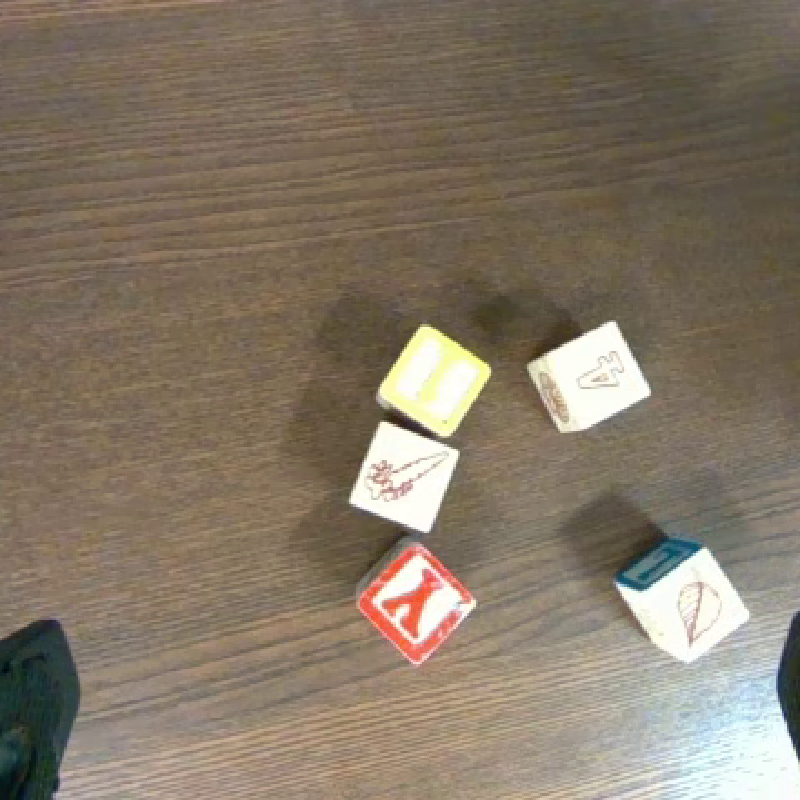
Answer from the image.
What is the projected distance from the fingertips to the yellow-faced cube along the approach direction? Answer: 15.9 cm
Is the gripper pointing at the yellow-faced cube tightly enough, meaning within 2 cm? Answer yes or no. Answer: No
